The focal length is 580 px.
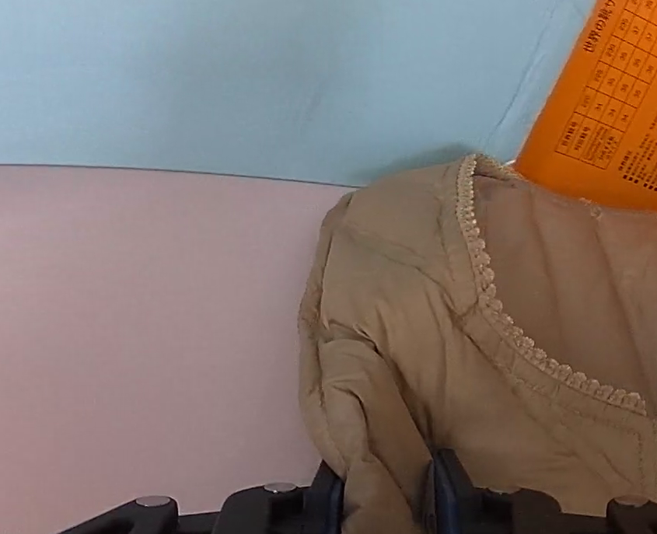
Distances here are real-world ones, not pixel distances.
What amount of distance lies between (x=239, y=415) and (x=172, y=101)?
0.459ft

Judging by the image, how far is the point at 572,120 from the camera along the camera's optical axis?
321mm

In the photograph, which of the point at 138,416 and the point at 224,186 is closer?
the point at 138,416

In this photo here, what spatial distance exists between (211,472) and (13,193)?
15.4cm

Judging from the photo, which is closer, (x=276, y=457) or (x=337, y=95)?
(x=276, y=457)

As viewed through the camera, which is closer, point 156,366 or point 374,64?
point 156,366

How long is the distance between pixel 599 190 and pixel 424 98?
0.157 metres

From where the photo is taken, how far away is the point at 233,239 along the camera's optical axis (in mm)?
237

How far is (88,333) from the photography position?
18.2 centimetres

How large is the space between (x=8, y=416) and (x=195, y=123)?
0.149m

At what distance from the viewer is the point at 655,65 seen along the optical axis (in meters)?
0.295

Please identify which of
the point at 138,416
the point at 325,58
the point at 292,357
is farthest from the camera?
the point at 325,58

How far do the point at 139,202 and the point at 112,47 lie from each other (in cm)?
6.8

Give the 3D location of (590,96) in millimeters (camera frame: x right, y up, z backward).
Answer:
(152, 105, -311)

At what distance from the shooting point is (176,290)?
0.207m

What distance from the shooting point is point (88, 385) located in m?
0.167

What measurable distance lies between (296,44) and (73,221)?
0.382 feet

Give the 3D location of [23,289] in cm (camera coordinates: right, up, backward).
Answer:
(-10.9, -0.6, -18.8)

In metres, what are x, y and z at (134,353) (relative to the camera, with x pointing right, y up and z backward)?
(-0.063, -0.027, -0.180)

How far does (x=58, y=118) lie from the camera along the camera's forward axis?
22.9cm

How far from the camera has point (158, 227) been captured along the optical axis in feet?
0.762

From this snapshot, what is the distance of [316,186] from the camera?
0.285 meters

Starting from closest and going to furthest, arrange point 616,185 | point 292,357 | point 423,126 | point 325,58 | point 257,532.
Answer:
point 257,532 → point 292,357 → point 325,58 → point 423,126 → point 616,185
